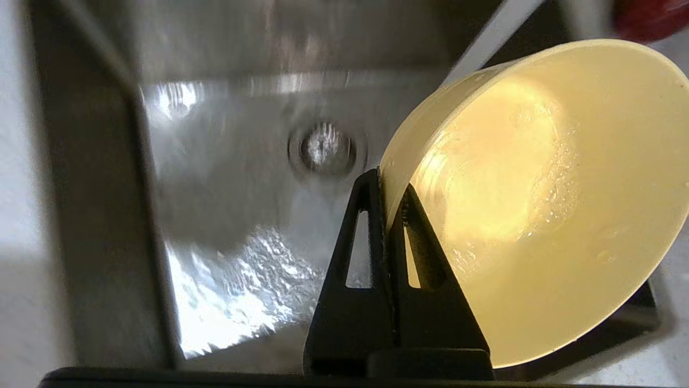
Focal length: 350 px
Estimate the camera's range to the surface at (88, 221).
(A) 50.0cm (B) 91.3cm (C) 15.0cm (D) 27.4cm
D
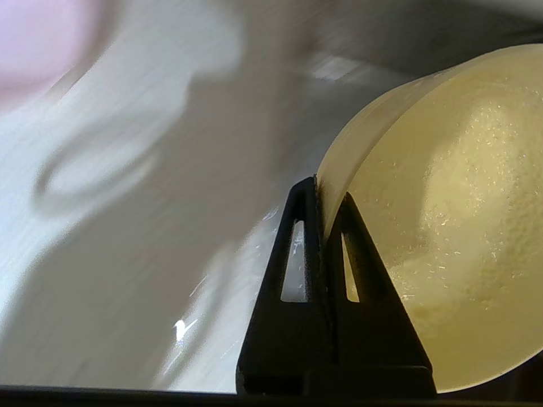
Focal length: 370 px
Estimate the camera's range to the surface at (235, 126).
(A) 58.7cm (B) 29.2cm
B
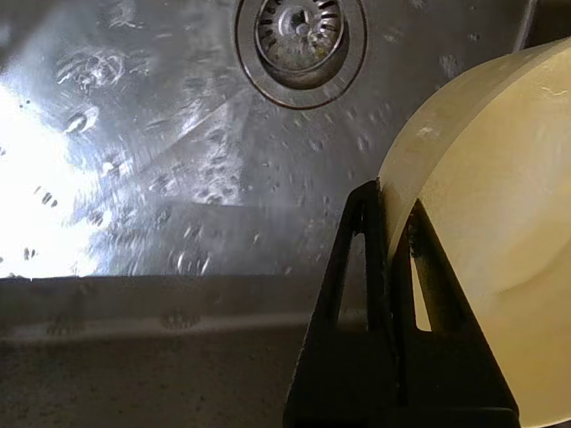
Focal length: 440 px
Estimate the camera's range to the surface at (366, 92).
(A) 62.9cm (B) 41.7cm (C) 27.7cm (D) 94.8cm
B
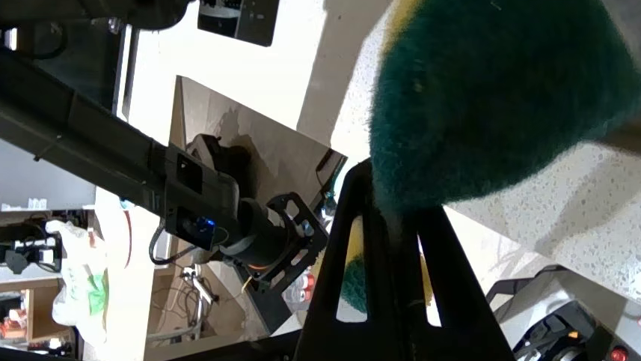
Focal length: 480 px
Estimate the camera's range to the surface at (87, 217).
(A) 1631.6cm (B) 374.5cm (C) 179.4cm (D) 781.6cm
C
